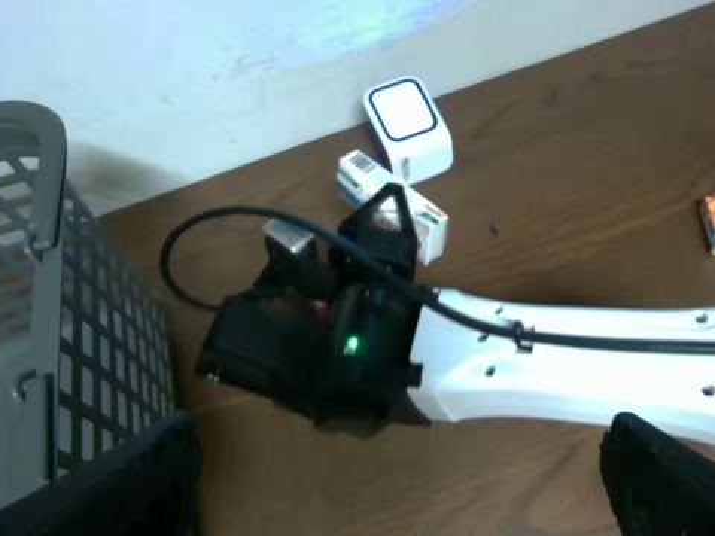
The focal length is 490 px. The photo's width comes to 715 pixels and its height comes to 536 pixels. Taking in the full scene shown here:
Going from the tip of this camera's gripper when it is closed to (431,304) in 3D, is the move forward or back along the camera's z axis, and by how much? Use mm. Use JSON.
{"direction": "forward", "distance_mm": 167}

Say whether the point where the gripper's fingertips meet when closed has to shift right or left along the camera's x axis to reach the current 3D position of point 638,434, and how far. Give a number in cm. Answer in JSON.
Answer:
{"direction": "right", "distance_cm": 4.1}

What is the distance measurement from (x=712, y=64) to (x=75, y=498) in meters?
0.937

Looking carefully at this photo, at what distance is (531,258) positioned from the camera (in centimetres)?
57.1

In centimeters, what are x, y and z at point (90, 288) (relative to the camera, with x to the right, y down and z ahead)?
(-20.5, 1.6, 38.8)

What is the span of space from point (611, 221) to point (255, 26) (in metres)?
0.496

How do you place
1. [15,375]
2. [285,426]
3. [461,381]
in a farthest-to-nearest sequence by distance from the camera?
[15,375] → [285,426] → [461,381]

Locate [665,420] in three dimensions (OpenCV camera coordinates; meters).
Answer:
(0.138, 0.069, 0.205)

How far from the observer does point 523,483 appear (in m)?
0.442

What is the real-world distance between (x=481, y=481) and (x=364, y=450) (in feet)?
0.387

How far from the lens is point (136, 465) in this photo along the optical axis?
7.9 centimetres

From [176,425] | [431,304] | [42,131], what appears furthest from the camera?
[42,131]

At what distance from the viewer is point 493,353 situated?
0.776ft

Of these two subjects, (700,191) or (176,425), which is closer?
(176,425)

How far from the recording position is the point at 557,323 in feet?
0.764

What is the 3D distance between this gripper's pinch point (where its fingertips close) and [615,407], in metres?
0.164

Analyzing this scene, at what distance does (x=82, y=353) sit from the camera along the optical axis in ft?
1.040

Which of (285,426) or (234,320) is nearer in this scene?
(234,320)

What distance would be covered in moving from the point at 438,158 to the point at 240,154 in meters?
0.291

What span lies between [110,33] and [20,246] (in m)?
0.249

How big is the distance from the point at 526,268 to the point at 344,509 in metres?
0.330

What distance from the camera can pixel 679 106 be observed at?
0.667 meters

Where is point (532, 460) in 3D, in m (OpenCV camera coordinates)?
(0.168, 0.185, 0.451)

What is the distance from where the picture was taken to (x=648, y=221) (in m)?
0.572

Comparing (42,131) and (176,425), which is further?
(42,131)

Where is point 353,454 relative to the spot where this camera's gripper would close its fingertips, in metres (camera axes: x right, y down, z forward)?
(-0.010, 0.152, 0.387)

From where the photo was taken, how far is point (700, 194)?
58.1 centimetres
